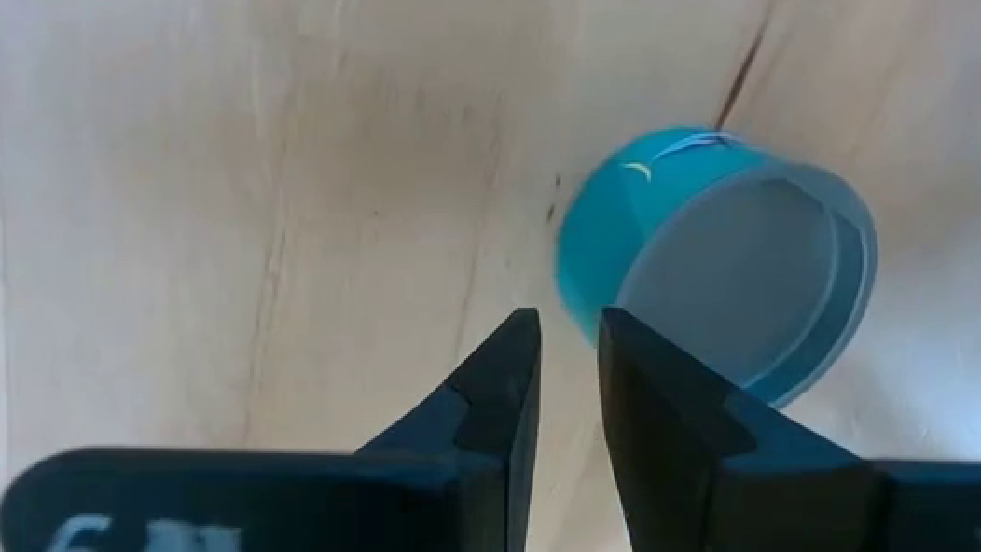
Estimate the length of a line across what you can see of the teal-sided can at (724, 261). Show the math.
Real size ~ 7.1 cm
Edge pixels: (571, 205), (864, 312)
Apparent size = sqrt((864 - 571)**2 + (312 - 205)**2) = 312 px
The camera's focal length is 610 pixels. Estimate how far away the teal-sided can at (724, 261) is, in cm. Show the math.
Depth = focal length * real size / apparent size = 610 * 7.1 / 312 = 13.9 cm
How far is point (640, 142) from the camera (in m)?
0.14
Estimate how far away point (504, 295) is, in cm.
14.7
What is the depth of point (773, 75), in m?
0.14
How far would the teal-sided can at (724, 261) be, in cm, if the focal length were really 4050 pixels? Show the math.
Depth = focal length * real size / apparent size = 4050 * 7.1 / 312 = 92.2 cm
